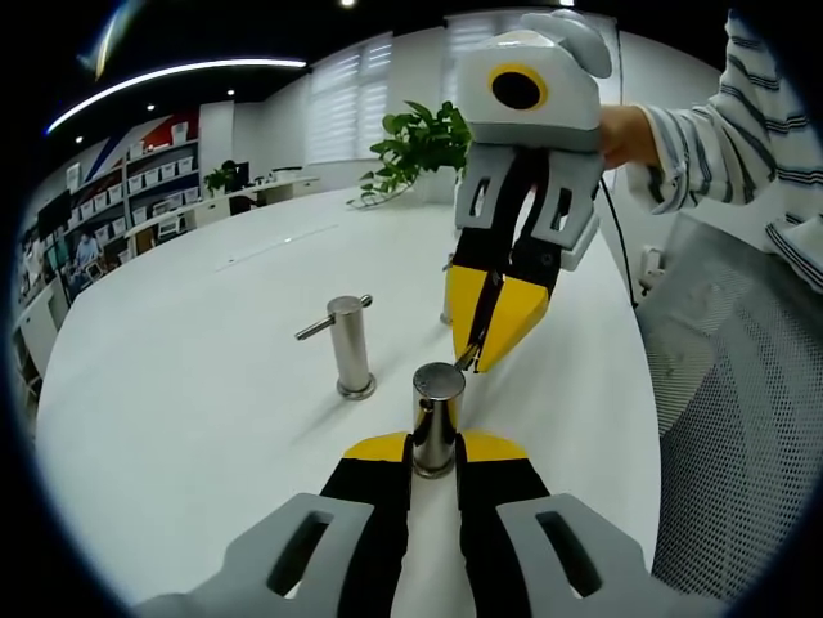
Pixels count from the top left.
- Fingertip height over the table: 2.7 centimetres
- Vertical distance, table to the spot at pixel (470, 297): 7.7 centimetres
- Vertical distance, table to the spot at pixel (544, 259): 10.0 centimetres
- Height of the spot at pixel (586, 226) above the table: 11.8 centimetres
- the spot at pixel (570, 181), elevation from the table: 13.8 centimetres
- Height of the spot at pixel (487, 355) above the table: 5.9 centimetres
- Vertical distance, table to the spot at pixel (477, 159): 14.2 centimetres
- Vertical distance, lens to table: 13.7 centimetres
